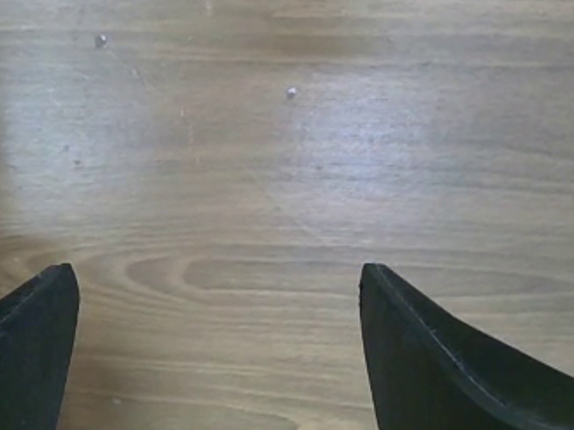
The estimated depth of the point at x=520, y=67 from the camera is 24.5 cm.
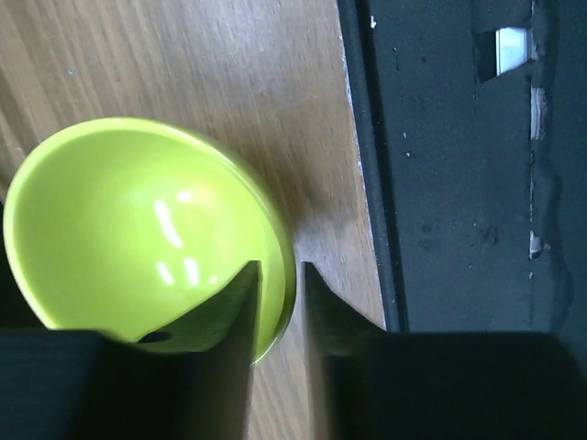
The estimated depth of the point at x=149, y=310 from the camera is 17.0 cm.
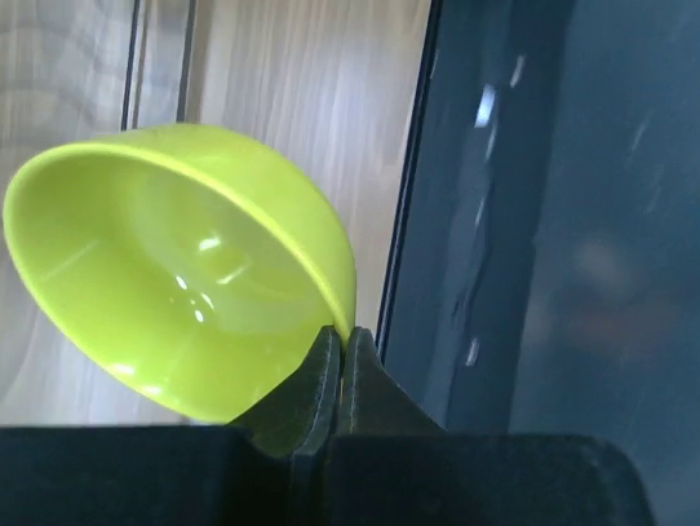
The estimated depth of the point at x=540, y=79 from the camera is 44.0 cm.
